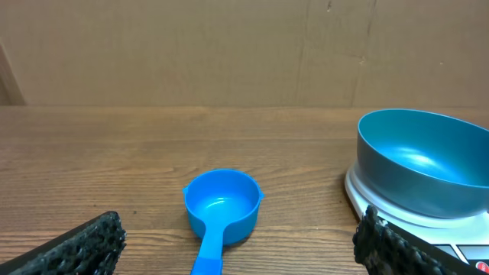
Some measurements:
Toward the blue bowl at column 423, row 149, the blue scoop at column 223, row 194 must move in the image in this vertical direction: up.
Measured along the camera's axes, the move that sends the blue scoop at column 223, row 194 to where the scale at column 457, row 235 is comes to 10.3 in to the right, 1.3 in down and 2.3 in back.
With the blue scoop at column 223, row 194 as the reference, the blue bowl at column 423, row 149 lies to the right in the picture.
